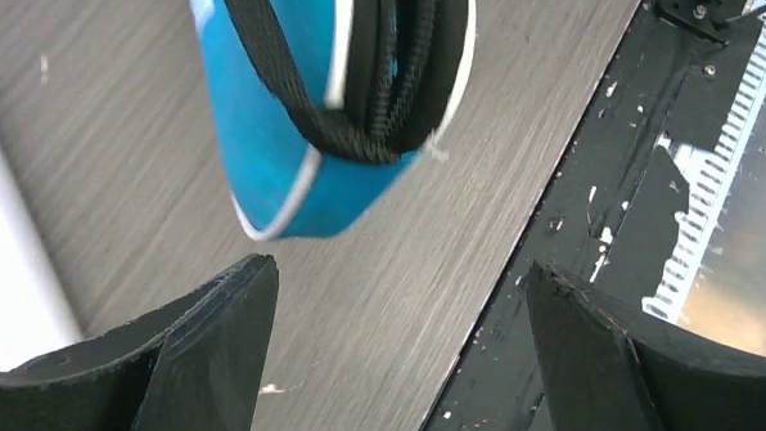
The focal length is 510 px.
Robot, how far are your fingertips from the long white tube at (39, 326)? I estimate 25.4 centimeters.
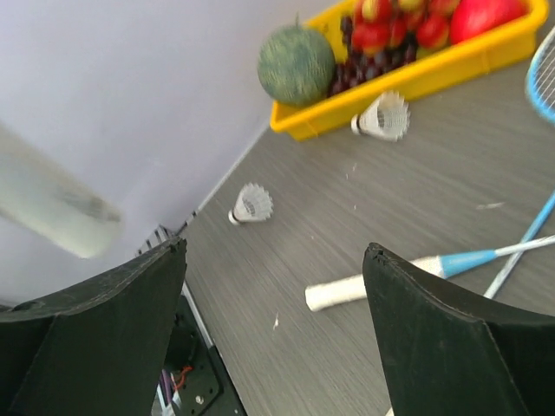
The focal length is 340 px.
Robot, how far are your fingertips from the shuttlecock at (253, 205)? I estimate 39.7 centimeters.
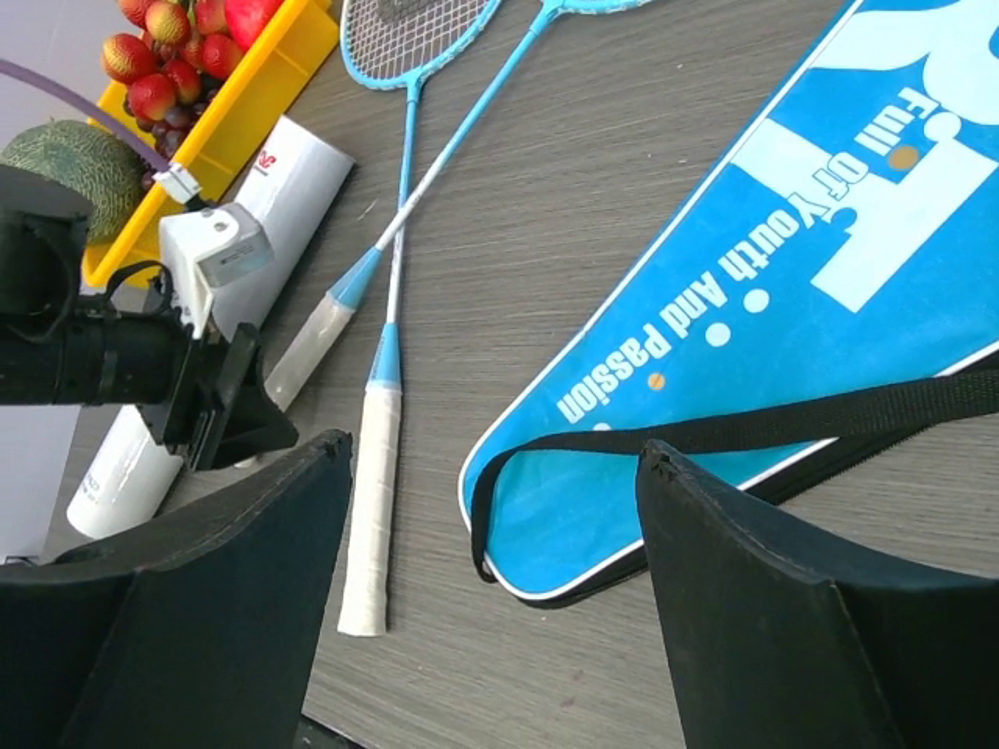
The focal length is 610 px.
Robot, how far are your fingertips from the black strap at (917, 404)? I estimate 19.8 centimeters.
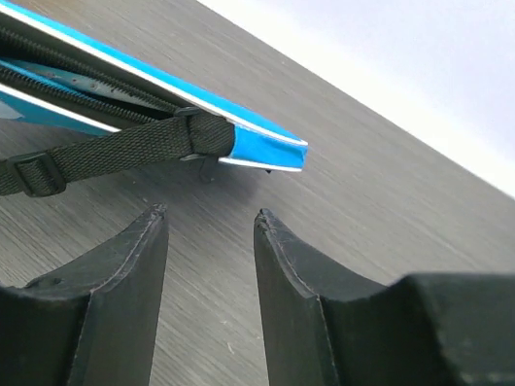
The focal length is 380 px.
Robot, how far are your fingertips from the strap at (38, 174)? I estimate 8.6 centimeters.
